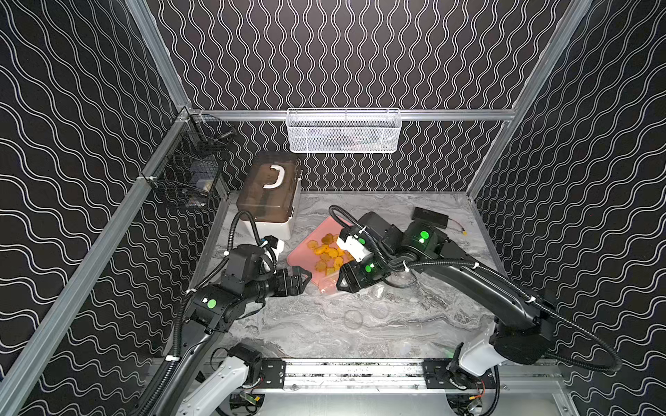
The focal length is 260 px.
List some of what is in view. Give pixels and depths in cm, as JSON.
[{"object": "brown lid storage box", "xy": [269, 192], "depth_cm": 108.7}, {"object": "aluminium base rail", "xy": [272, 373], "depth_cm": 75.7}, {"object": "white wire basket", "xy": [333, 127], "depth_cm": 60.8}, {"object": "black wire basket", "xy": [185, 168], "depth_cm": 95.6}]
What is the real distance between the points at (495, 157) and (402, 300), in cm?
70.9
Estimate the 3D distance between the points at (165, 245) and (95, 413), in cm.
44.1
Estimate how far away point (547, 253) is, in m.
0.807
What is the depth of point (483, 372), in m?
0.610
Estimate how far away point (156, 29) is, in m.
0.753
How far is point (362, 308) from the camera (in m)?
0.885
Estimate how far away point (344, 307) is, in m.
0.889
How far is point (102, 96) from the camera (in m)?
0.600
